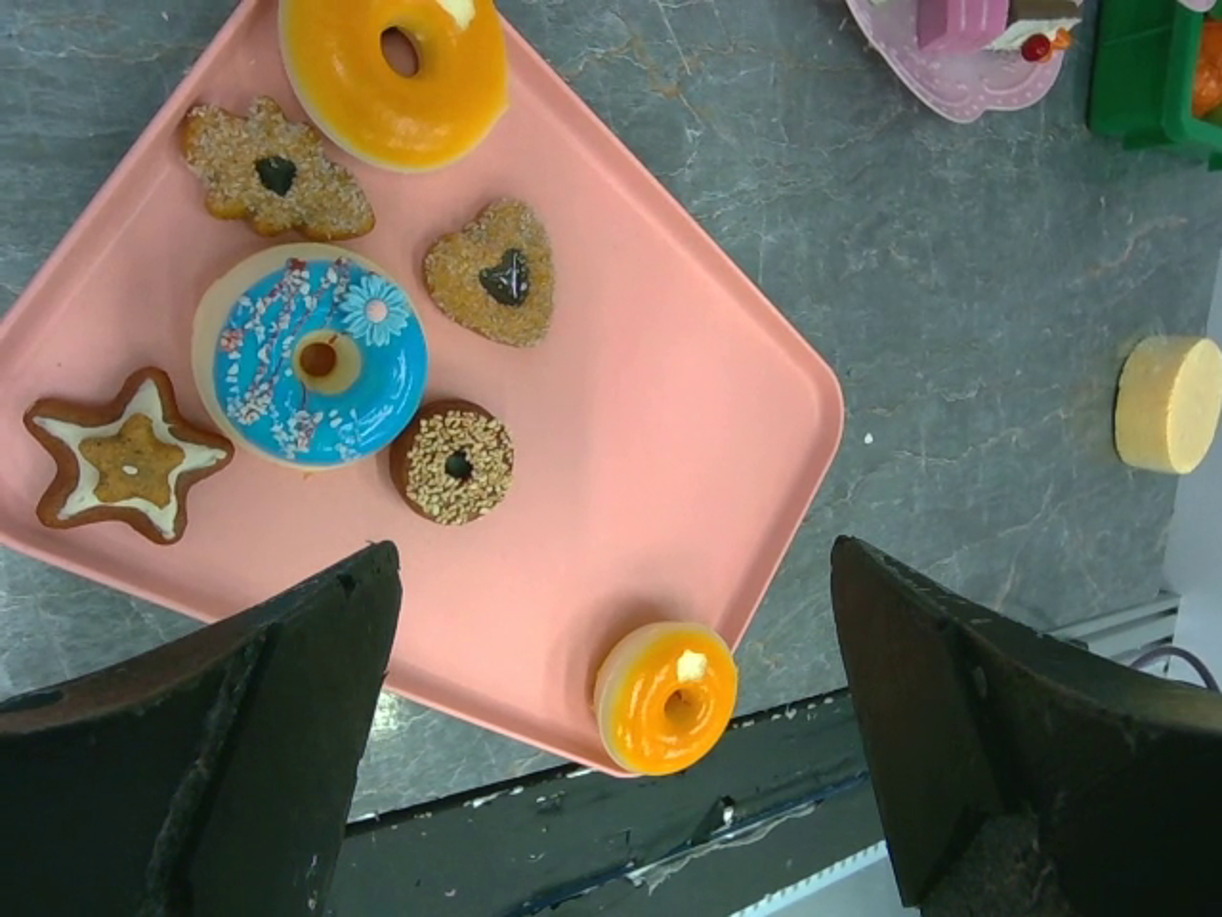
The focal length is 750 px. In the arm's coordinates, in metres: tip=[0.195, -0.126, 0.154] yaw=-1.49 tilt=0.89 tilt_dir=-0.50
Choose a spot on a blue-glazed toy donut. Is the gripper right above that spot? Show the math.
Blue-glazed toy donut: pixel (312, 358)
Where the gripper would land: (401, 467)
Offset right in the image ≈ -0.027 m
Offset up in the image ≈ 0.038 m
Image right, in the arm's axes = (cos(yaw), sin(yaw)) = (cos(-1.49), sin(-1.49)) = (0.081, -0.997)
Image up, in the arm's axes = (-sin(yaw), cos(yaw)) = (0.997, 0.081)
Move = offset right × image right + offset up × image up = -0.027 × (0.081, -0.997) + 0.038 × (0.997, 0.081) = (0.036, 0.030) m
Target = tip + move = (0.195, -0.126) + (0.036, 0.030) = (0.231, -0.096) m
Distance to move = √(0.036² + 0.030²) = 0.047 m
Lined up (within 0.02 m)? 0.047 ≥ 0.02, so no
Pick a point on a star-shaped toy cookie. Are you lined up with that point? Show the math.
Star-shaped toy cookie: pixel (125, 459)
Where the gripper would land: (401, 467)
Offset right in the image ≈ -0.079 m
Offset up in the image ≈ 0.010 m
Image right, in the arm's axes = (cos(yaw), sin(yaw)) = (cos(-1.49), sin(-1.49)) = (0.081, -0.997)
Image up, in the arm's axes = (-sin(yaw), cos(yaw)) = (0.997, 0.081)
Move = offset right × image right + offset up × image up = -0.079 × (0.081, -0.997) + 0.010 × (0.997, 0.081) = (0.004, 0.080) m
Target = tip + move = (0.195, -0.126) + (0.004, 0.080) = (0.199, -0.046) m
Distance to move = √(0.004² + 0.080²) = 0.080 m
Lined up (within 0.02 m)? 0.080 ≥ 0.02, so no
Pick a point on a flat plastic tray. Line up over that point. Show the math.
Flat plastic tray: pixel (671, 381)
Where the gripper would land: (401, 467)
Offset right in the image ≈ 0.126 m
Offset up in the image ≈ 0.025 m
Image right, in the arm's axes = (cos(yaw), sin(yaw)) = (cos(-1.49), sin(-1.49)) = (0.081, -0.997)
Image up, in the arm's axes = (-sin(yaw), cos(yaw)) = (0.997, 0.081)
Move = offset right × image right + offset up × image up = 0.126 × (0.081, -0.997) + 0.025 × (0.997, 0.081) = (0.035, -0.124) m
Target = tip + move = (0.195, -0.126) + (0.035, -0.124) = (0.230, -0.250) m
Distance to move = √(0.035² + (-0.124)²) = 0.129 m
Already lined up (within 0.02 m)? 0.129 ≥ 0.02, so no
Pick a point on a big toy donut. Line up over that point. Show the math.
Big toy donut: pixel (394, 65)
Where the gripper would land: (401, 467)
Offset right in the image ≈ 0.000 m
Offset up in the image ≈ 0.127 m
Image right, in the arm's axes = (cos(yaw), sin(yaw)) = (cos(-1.49), sin(-1.49)) = (0.081, -0.997)
Image up, in the arm's axes = (-sin(yaw), cos(yaw)) = (0.997, 0.081)
Move = offset right × image right + offset up × image up = 0.000 × (0.081, -0.997) + 0.127 × (0.997, 0.081) = (0.127, 0.010) m
Target = tip + move = (0.195, -0.126) + (0.127, 0.010) = (0.322, -0.116) m
Distance to move = √(0.127² + 0.010²) = 0.127 m
Already lined up (within 0.02 m)? 0.127 ≥ 0.02, so no
